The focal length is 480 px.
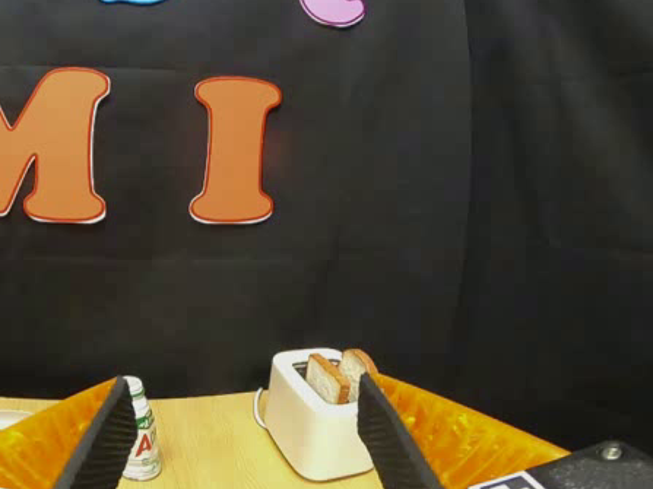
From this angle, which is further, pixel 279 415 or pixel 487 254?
pixel 487 254

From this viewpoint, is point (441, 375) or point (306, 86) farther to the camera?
point (441, 375)

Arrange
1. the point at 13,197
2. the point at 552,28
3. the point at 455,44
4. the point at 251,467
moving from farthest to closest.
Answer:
the point at 455,44, the point at 552,28, the point at 13,197, the point at 251,467

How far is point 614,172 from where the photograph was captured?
748 mm

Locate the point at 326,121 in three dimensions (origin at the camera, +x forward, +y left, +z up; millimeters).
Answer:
(922, -4, 280)

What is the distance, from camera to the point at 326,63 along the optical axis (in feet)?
2.94

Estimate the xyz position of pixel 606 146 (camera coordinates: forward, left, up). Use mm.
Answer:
(757, -543, 179)

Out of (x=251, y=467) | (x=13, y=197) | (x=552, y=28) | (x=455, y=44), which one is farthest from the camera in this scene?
(x=455, y=44)

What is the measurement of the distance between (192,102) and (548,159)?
0.72m

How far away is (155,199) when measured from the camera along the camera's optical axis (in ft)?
2.68

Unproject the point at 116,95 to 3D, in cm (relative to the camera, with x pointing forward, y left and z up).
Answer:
(74.5, 37.8, 30.2)

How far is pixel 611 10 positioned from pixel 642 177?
36.5cm

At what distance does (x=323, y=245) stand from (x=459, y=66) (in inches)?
22.77

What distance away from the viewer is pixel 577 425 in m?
0.78

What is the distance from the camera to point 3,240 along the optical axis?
0.72 meters

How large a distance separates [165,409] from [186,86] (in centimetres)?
68.1

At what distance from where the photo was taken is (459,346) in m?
1.09

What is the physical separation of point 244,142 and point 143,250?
30.3 centimetres

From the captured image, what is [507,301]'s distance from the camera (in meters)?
0.97

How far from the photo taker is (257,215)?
904 millimetres

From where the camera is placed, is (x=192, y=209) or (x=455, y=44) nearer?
(x=192, y=209)

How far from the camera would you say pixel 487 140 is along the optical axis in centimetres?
101.5

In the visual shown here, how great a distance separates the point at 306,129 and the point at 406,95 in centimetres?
25.7
